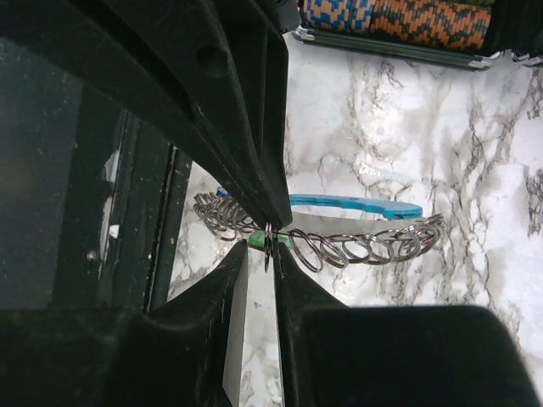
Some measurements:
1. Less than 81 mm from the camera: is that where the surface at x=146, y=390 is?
Yes
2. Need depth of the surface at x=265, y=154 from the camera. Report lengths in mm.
~136 mm
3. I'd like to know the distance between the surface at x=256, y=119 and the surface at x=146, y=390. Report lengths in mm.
~100 mm
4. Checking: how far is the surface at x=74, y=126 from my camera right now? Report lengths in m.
~0.408 m
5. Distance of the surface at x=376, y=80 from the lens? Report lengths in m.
~0.362 m
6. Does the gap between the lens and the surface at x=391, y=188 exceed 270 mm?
Yes
